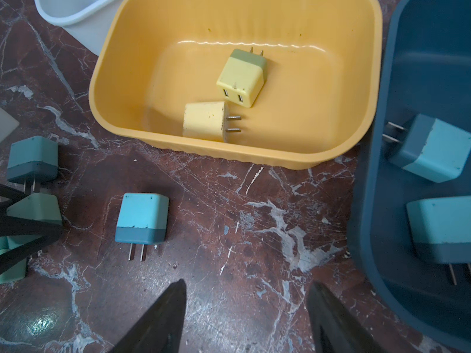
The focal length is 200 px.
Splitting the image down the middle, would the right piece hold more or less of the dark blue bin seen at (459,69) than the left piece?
More
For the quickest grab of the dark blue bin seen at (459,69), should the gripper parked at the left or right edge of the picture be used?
Right
